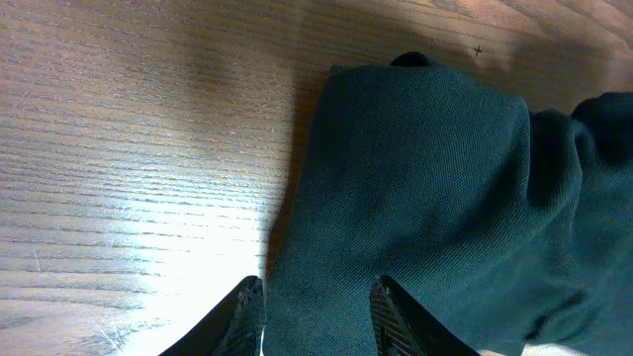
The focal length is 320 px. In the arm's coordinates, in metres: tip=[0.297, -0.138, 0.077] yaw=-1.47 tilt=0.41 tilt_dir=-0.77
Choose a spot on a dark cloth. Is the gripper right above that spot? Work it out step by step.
Dark cloth: pixel (465, 193)
Spot straight below the gripper: (267, 208)
Gap right in the image ≈ 0.072 m
Gap up in the image ≈ 0.020 m
Image right, in the arm's axes = (cos(yaw), sin(yaw)) = (cos(-1.47), sin(-1.47)) = (0.101, -0.995)
Image up, in the arm's axes = (-sin(yaw), cos(yaw)) = (0.995, 0.101)
Move = gap right × image right + gap up × image up = 0.072 × (0.101, -0.995) + 0.020 × (0.995, 0.101) = (0.027, -0.070) m
New position = tip + move = (0.297, -0.138) + (0.027, -0.070) = (0.324, -0.208) m
Distance to move = √(0.027² + (-0.070)²) = 0.075 m
Lined up (within 0.02 m)? 0.075 ≥ 0.02, so no
